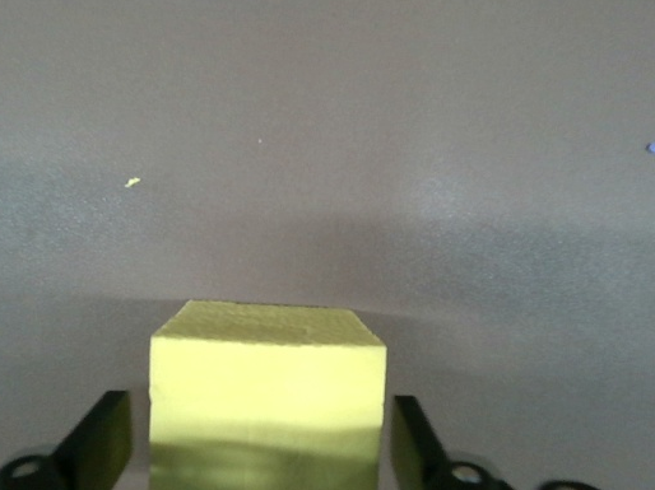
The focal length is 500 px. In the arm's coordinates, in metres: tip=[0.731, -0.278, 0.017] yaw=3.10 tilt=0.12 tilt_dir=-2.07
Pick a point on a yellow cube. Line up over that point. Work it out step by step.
Yellow cube: at (265, 416)
Where the gripper would land: (261, 424)
Offset right in the image ≈ 0.002 m
Offset up in the image ≈ 0.016 m
Image right, in the arm's axes = (cos(yaw), sin(yaw)) = (cos(3.10), sin(3.10)) = (-0.999, 0.042)
Image up, in the arm's axes = (-sin(yaw), cos(yaw)) = (-0.042, -0.999)
Move = offset right × image right + offset up × image up = 0.002 × (-0.999, 0.042) + 0.016 × (-0.042, -0.999) = (-0.003, -0.016) m
Goal = tip + move = (0.731, -0.278) + (-0.003, -0.016) = (0.728, -0.294) m
Length of the move = √((-0.003)² + (-0.016)²) = 0.016 m
Lined up already (within 0.02 m)? 0.016 < 0.02, so yes
